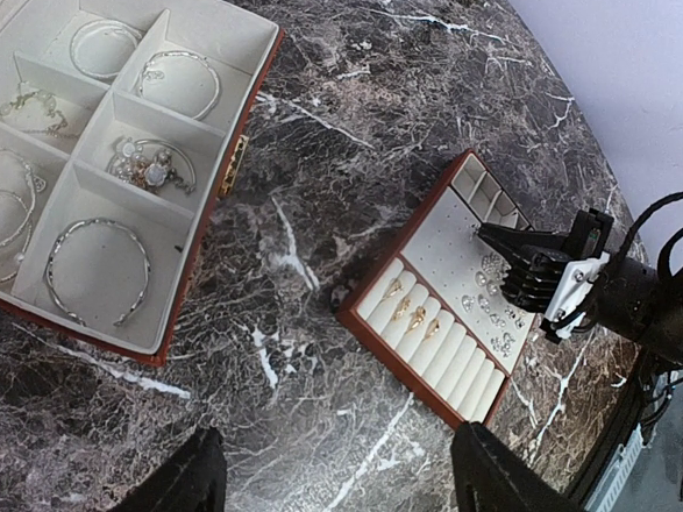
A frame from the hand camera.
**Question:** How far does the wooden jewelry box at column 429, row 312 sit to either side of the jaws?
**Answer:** 6.9 centimetres right

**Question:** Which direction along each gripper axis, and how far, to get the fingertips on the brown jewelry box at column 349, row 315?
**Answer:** 0.9 centimetres right; 6.6 centimetres down; 15.3 centimetres forward

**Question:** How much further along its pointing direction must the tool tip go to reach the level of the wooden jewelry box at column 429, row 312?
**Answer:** Around 17.4 centimetres

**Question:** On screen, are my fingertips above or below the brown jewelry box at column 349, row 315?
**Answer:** Below

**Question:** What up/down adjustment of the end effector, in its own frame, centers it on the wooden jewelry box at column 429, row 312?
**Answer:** 8.0 centimetres down

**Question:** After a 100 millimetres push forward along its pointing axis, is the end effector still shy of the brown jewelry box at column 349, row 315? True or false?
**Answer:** True

